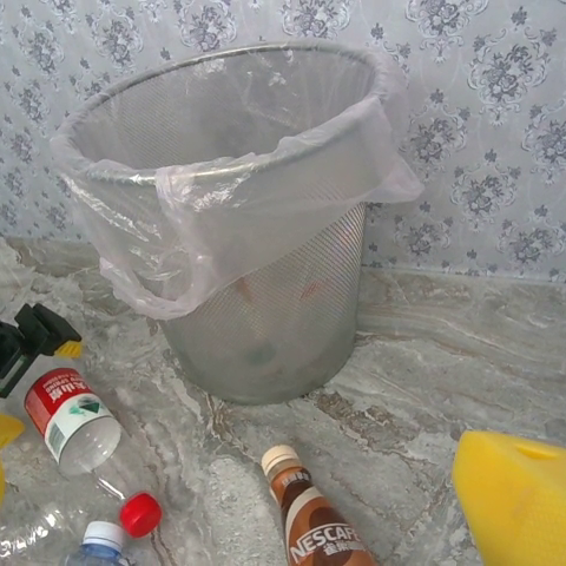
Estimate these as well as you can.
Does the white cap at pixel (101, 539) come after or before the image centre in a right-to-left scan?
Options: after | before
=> after
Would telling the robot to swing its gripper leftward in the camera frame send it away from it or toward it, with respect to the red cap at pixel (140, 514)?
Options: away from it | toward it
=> toward it
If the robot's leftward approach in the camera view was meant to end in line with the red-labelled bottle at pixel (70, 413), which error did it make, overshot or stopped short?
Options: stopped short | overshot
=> stopped short
